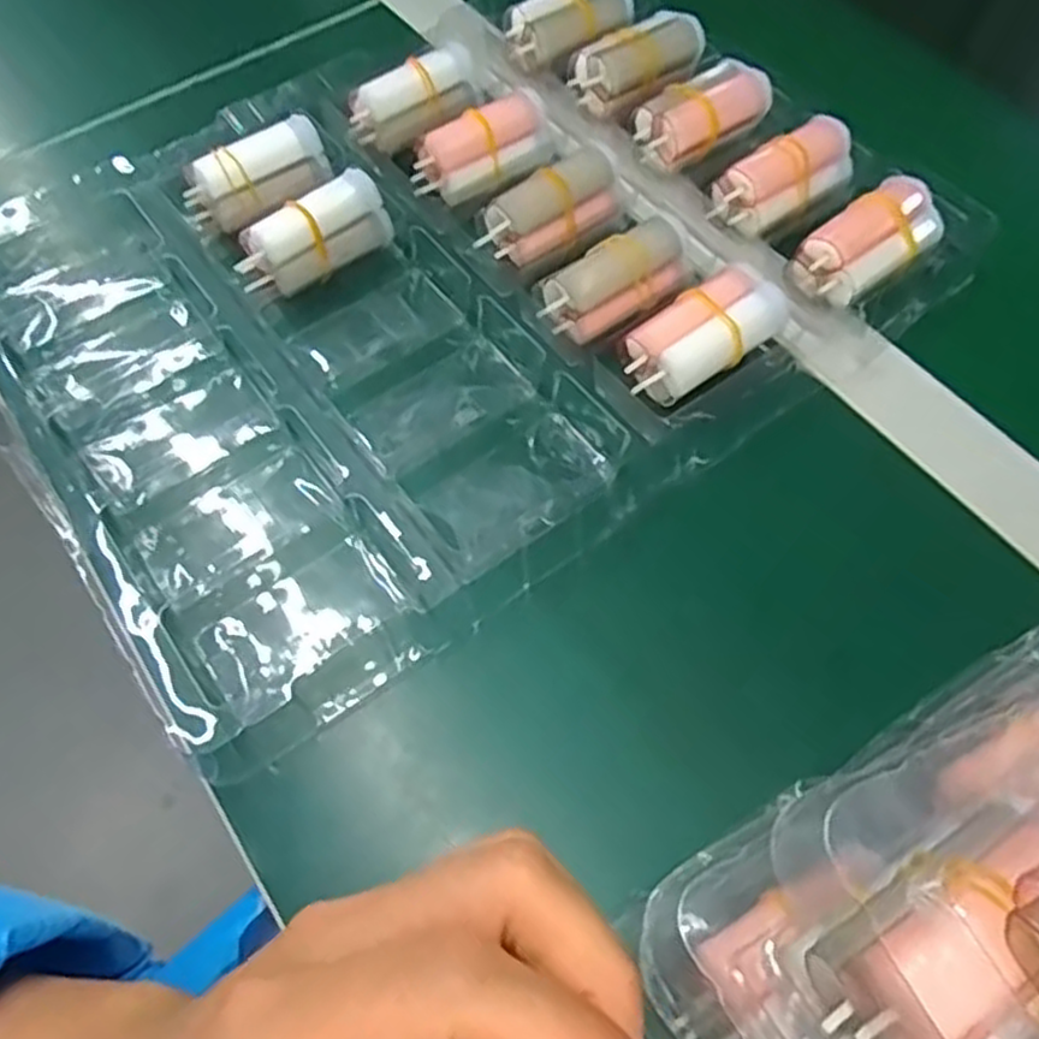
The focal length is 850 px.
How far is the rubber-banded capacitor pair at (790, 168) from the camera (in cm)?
38.5
